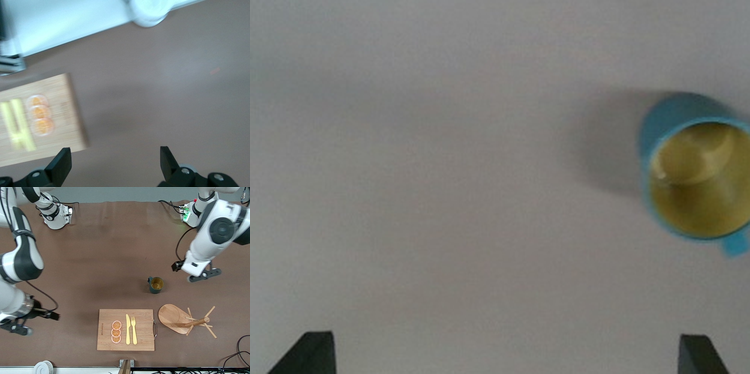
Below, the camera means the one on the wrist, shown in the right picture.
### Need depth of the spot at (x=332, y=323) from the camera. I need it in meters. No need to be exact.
0.56m.

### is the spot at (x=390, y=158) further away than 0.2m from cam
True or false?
True.

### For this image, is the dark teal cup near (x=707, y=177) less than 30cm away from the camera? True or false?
False.

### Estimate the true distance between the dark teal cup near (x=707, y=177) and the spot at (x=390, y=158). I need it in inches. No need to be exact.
10in.

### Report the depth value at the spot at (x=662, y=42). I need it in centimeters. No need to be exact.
42cm.

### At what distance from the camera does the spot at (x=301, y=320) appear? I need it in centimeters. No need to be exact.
56cm.

